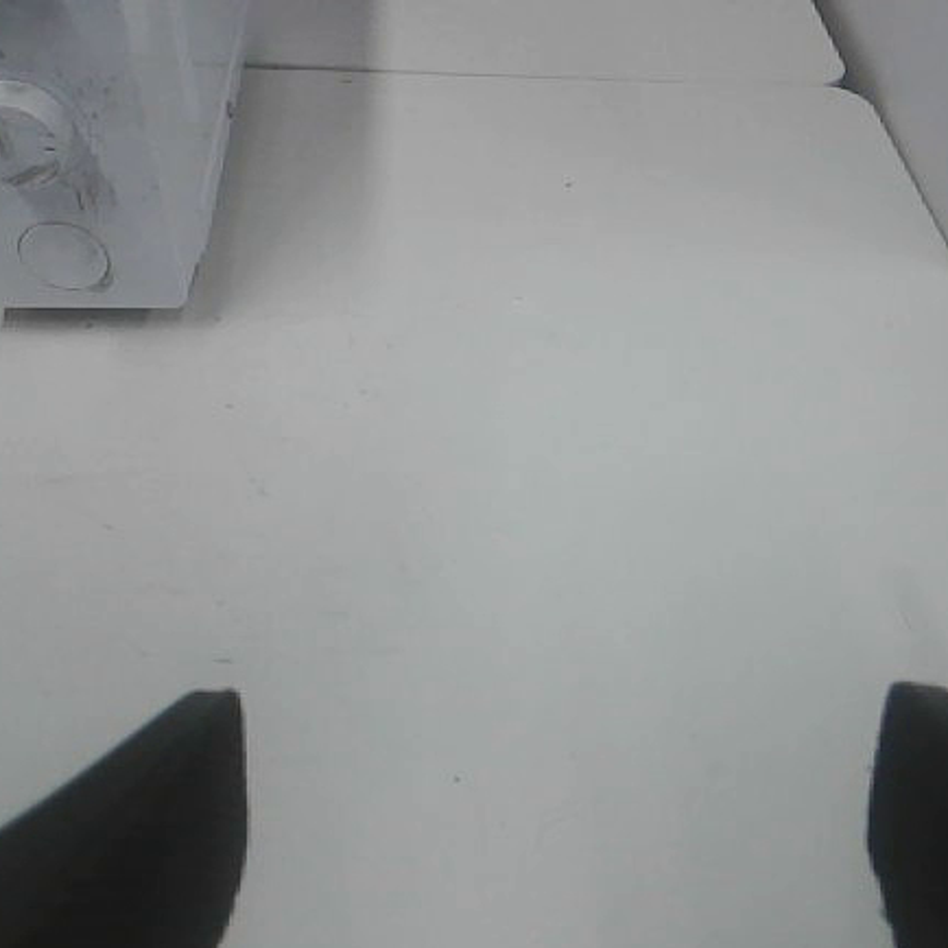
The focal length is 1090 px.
**If the gripper heads right from where it is now, is it moving toward the round button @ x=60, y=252? Answer yes or no.**
no

**In which vertical direction, as seen in the image, should the gripper move to get farther from the round control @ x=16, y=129?**
down

**If the gripper wants to steer clear of the round control, which way should it move laterally?**
right

**If the gripper travels 20 centimetres the way it's pointing, do its fingertips stop short of the point level with the round button? Answer yes or no.**
yes

**Advancing 14 centimetres: do the gripper fingertips stop short of the round control? Answer yes or no.**
yes

